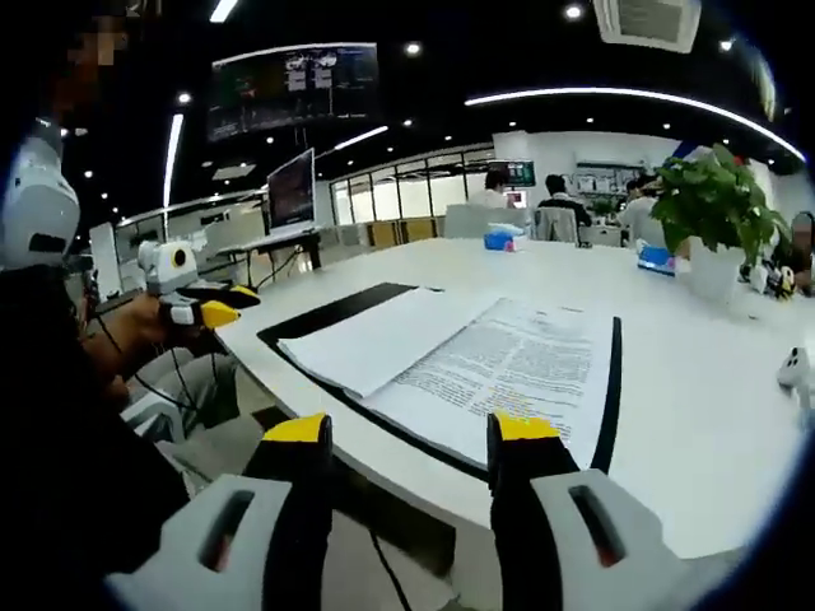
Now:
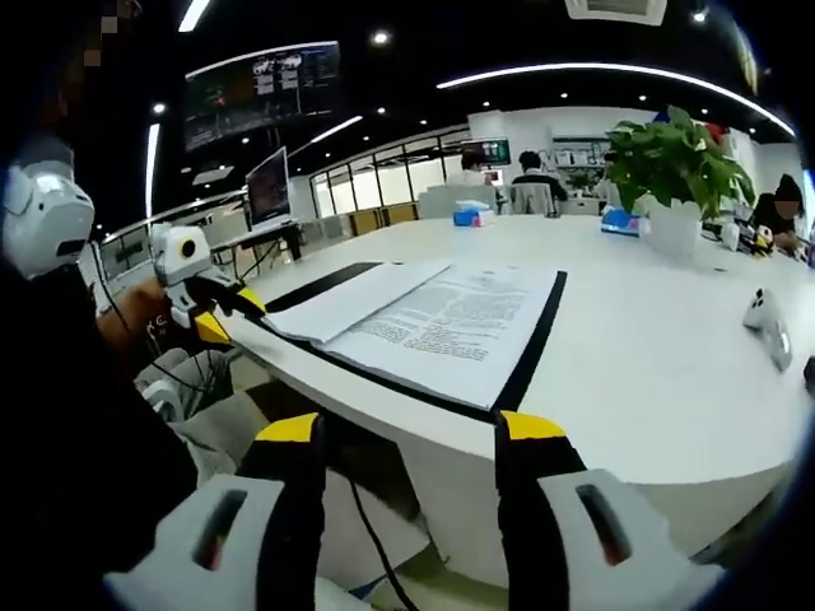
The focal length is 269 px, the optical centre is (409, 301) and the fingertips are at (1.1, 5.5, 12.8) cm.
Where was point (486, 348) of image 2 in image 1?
[569, 423]
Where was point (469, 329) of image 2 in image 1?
[542, 392]
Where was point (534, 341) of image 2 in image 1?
[609, 411]
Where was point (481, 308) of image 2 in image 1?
[549, 363]
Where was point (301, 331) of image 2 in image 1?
[328, 372]
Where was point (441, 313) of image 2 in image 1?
[504, 367]
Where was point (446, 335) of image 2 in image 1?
[518, 400]
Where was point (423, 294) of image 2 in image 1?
[477, 336]
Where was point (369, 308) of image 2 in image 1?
[416, 353]
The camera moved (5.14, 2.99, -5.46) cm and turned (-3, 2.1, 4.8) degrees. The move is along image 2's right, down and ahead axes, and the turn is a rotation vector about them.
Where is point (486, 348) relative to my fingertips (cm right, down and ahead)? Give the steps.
Same point in image 1: (569, 423)
Lens distortion: too large to triangulate
Estimated depth ~ 22.3 cm
Right of the camera ~ 6.7 cm
Down from the camera ~ 4.1 cm
Offset = (right, down, depth) - fingertips = (6.7, 4.1, 22.3) - (1.1, 5.5, 12.8) = (5.6, -1.4, 9.5) cm
Between the fingers? no
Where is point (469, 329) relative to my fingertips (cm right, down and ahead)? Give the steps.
Same point in image 1: (542, 392)
Lens distortion: too large to triangulate
Estimated depth ~ 26.0 cm
Right of the camera ~ 6.0 cm
Down from the camera ~ 2.7 cm
Offset = (right, down, depth) - fingertips = (6.0, 2.7, 26.0) - (1.1, 5.5, 12.8) = (4.9, -2.8, 13.2) cm
Between the fingers? no
